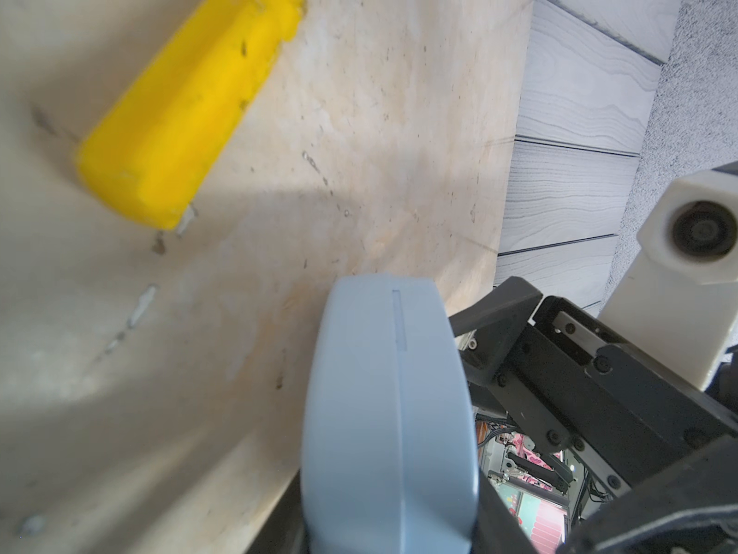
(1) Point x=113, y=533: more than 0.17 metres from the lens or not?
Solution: No.
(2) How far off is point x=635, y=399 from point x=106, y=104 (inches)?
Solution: Roughly 7.6 inches.
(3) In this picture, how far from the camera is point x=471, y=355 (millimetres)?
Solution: Roughly 183 millimetres.
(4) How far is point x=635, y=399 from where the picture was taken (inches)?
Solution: Roughly 5.0 inches.
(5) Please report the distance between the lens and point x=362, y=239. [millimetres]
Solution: Roughly 151 millimetres.
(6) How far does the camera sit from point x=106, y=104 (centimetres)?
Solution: Roughly 6.0 centimetres.
